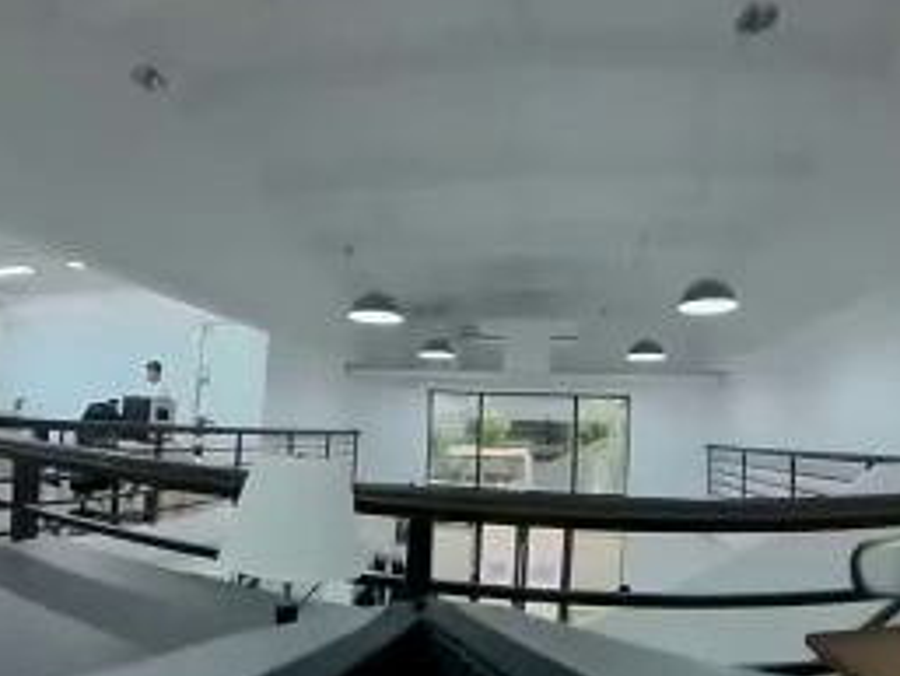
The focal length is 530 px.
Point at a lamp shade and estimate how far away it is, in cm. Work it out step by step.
Position in the image: (288, 520)
Edge pixels: (290, 457), (290, 593)
Span in pixels = 593 − 457 = 136 px
True span ≈ 18.9 cm
Distance from the camera = focal length × true span / span in pixels = 530 × 18.9 / 136 = 73.7 cm
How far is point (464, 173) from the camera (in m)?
4.901
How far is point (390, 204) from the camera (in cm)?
553.7
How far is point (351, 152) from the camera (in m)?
4.616
